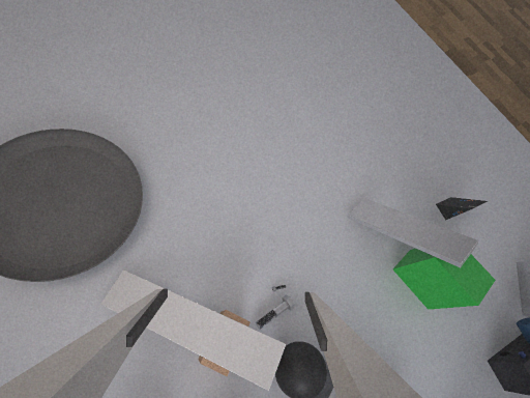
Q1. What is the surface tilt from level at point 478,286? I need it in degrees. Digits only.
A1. 0

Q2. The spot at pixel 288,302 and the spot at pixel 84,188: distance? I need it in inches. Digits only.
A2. 13.2

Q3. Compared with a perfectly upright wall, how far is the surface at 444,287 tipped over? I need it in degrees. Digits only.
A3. 0

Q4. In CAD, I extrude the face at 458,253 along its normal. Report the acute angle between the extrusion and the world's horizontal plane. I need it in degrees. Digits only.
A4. 49

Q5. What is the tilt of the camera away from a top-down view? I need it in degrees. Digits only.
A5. 26

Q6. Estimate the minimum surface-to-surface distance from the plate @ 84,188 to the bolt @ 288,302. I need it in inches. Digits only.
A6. 8.2

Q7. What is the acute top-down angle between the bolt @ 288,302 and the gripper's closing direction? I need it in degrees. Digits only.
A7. 36

